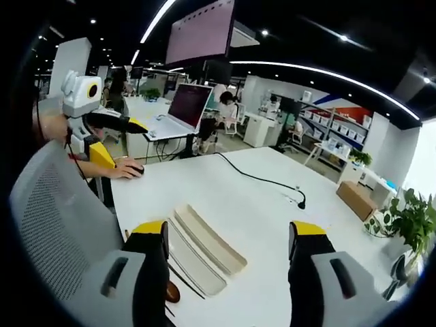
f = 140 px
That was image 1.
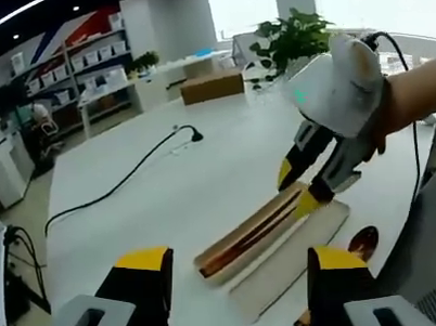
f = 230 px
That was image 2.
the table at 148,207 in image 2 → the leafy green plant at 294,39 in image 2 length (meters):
0.92
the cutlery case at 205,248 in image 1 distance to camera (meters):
0.30
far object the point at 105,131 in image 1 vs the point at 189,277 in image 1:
point at 105,131 in image 1
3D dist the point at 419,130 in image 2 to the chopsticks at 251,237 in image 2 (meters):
0.54
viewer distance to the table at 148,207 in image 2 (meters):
0.49
